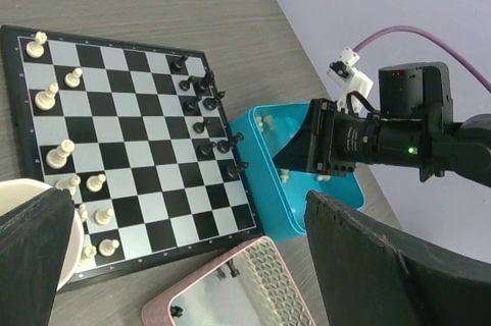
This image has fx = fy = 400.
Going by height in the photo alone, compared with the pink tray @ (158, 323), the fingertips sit higher.
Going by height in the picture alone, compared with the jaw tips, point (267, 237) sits lower.
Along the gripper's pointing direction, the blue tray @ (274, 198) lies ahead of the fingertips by 20.2 centimetres.
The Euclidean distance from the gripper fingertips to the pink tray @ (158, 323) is 27.5 centimetres.
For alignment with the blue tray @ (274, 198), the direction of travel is right.
